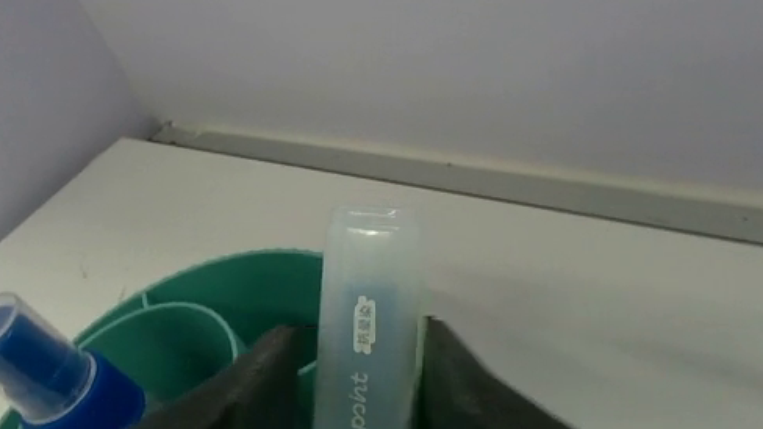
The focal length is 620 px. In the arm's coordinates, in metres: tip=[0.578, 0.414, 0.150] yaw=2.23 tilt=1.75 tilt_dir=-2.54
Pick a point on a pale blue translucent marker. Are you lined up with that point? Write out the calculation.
Pale blue translucent marker: at (366, 364)
Spot straight below the gripper: (359, 337)
Offset right in the picture: about 0.004 m
Offset up in the picture: about -0.013 m
Picture right, in the arm's axes = (cos(yaw), sin(yaw)) = (cos(2.23), sin(2.23)) = (-0.612, 0.790)
Picture up, in the arm's axes = (-sin(yaw), cos(yaw)) = (-0.790, -0.612)
Move = offset right * picture right + offset up * picture up = 0.004 * (-0.612, 0.790) + (-0.013) * (-0.790, -0.612) = (0.008, 0.011) m
Goal = tip + move = (0.578, 0.414) + (0.008, 0.011) = (0.586, 0.425) m
Length of the move = sqrt(0.008^2 + 0.011^2) = 0.014 m
Lined up (within 0.02 m)? 0.014 < 0.02, so yes
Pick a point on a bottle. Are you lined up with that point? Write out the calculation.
Bottle: at (42, 379)
Spot straight below the gripper: (359, 337)
Offset right in the picture: about -0.063 m
Offset up in the picture: about -0.017 m
Picture right, in the arm's axes = (cos(yaw), sin(yaw)) = (cos(2.23), sin(2.23)) = (-0.612, 0.790)
Picture up, in the arm's axes = (-sin(yaw), cos(yaw)) = (-0.790, -0.612)
Move = offset right * picture right + offset up * picture up = -0.063 * (-0.612, 0.790) + (-0.017) * (-0.790, -0.612) = (0.052, -0.039) m
Goal = tip + move = (0.578, 0.414) + (0.052, -0.039) = (0.630, 0.375) m
Length of the move = sqrt(0.052^2 + (-0.039)^2) = 0.065 m
Lined up (within 0.02 m)? 0.065 >= 0.02, so no
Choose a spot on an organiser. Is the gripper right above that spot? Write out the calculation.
Organiser: at (230, 287)
Spot straight below the gripper: (359, 337)
Offset right in the picture: about -0.060 m
Offset up in the picture: about 0.066 m
Picture right, in the arm's axes = (cos(yaw), sin(yaw)) = (cos(2.23), sin(2.23)) = (-0.612, 0.790)
Picture up, in the arm's axes = (-sin(yaw), cos(yaw)) = (-0.790, -0.612)
Move = offset right * picture right + offset up * picture up = -0.060 * (-0.612, 0.790) + 0.066 * (-0.790, -0.612) = (-0.015, -0.088) m
Goal = tip + move = (0.578, 0.414) + (-0.015, -0.088) = (0.563, 0.326) m
Length of the move = sqrt((-0.015)^2 + (-0.088)^2) = 0.089 m
Lined up (within 0.02 m)? 0.089 >= 0.02, so no
